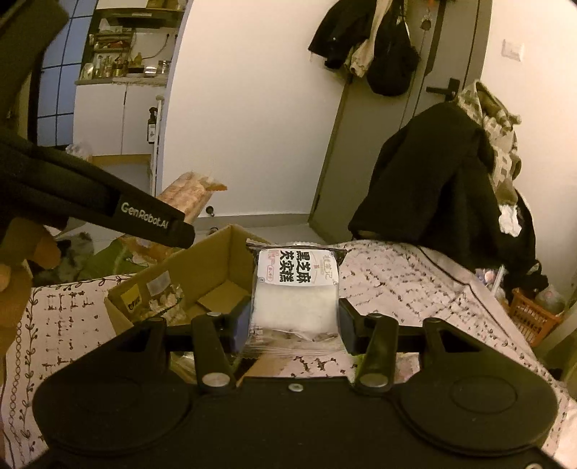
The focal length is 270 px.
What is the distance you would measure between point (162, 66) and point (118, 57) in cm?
50.0

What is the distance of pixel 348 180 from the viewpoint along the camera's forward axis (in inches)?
56.99

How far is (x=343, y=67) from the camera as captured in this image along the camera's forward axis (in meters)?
1.273

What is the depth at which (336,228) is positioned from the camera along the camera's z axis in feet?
5.086

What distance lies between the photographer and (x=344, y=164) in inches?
57.29

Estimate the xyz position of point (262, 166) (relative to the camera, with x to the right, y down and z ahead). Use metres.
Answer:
(-0.179, -0.387, 1.410)

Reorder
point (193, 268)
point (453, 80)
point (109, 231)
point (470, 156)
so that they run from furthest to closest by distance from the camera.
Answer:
point (109, 231) → point (453, 80) → point (470, 156) → point (193, 268)

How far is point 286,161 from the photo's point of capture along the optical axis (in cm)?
146.5

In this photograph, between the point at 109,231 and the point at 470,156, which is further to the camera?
the point at 109,231

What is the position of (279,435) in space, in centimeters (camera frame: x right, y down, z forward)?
(-0.3, 3.7, 4.0)

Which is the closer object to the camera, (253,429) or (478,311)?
(253,429)

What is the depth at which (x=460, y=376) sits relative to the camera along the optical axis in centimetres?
5.1

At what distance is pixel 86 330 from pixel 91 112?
2323mm

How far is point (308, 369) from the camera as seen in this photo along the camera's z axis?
0.296 metres

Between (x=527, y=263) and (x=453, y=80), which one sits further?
(x=453, y=80)

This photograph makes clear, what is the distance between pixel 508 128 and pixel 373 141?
805mm

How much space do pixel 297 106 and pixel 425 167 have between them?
1016mm

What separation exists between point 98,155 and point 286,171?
1.754 m

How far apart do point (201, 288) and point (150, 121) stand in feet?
4.483

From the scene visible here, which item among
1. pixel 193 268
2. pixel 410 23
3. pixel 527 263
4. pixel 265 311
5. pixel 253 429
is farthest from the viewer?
pixel 410 23

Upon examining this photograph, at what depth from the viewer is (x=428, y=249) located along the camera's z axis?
57.8 centimetres

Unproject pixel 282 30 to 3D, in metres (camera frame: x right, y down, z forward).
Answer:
(-0.068, -1.021, 1.039)

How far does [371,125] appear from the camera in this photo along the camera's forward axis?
4.131 ft
